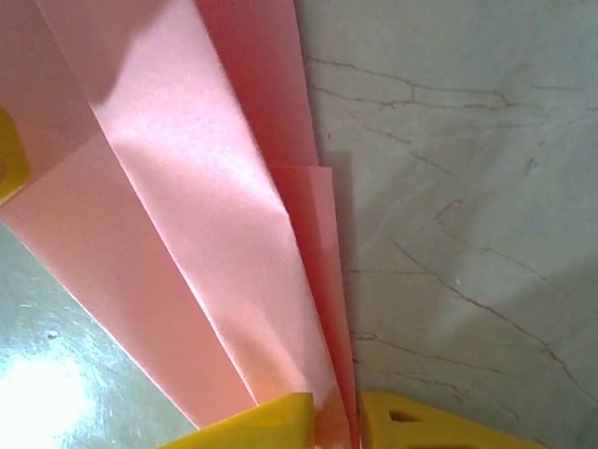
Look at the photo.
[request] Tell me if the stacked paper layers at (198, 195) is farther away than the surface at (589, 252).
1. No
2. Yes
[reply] 2.
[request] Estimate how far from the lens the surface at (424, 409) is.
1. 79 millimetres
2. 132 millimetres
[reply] 1.
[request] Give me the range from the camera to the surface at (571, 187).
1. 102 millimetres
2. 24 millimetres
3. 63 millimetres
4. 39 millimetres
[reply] 3.
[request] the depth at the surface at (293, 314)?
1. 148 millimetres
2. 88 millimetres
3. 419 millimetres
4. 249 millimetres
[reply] 2.
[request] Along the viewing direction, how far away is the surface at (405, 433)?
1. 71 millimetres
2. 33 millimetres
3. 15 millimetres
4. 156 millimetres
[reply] 1.
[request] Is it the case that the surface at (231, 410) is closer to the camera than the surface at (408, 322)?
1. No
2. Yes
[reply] 1.
